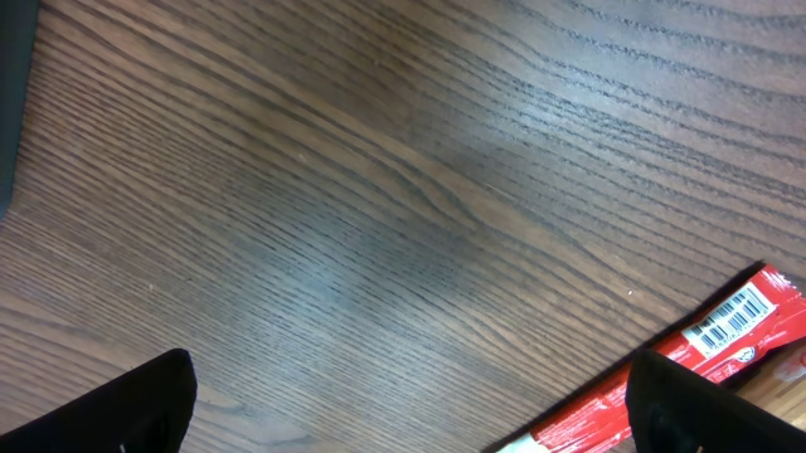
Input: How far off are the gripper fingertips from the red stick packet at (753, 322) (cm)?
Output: 16.2 centimetres
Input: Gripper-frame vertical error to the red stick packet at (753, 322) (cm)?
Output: down 3.7 centimetres
